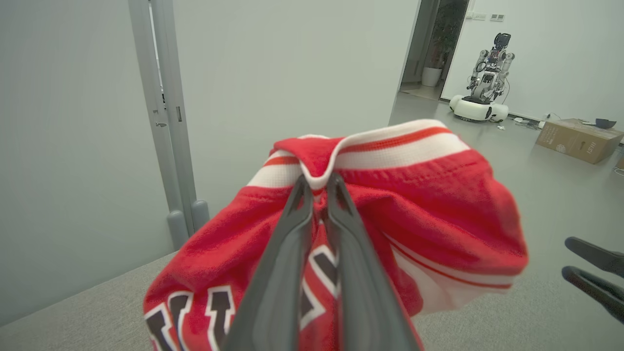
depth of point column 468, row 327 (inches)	11
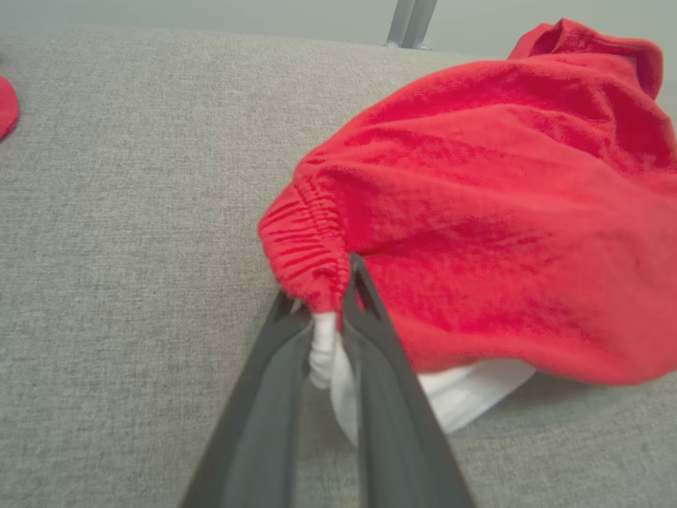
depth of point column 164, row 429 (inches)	5
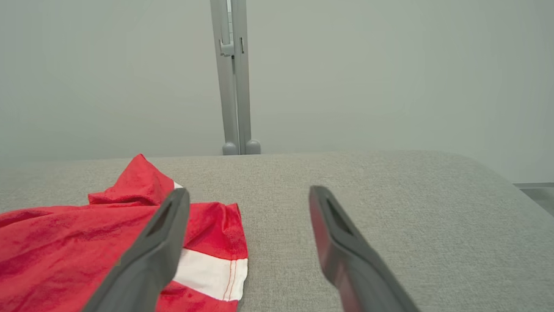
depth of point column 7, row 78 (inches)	25
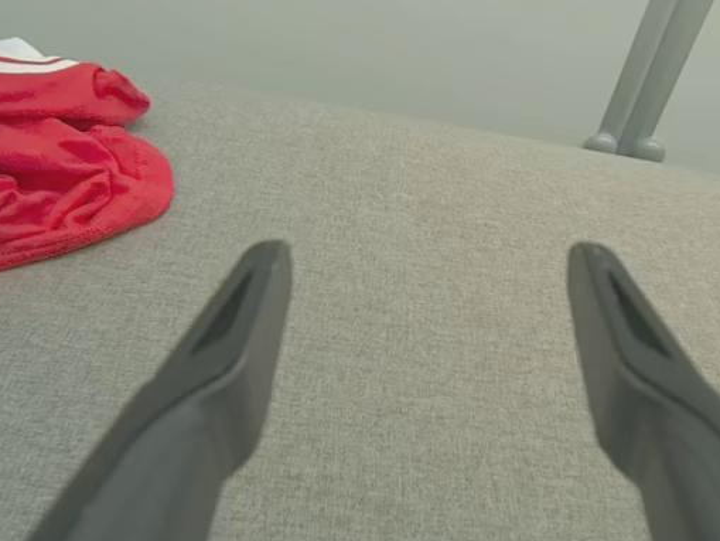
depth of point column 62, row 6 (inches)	28
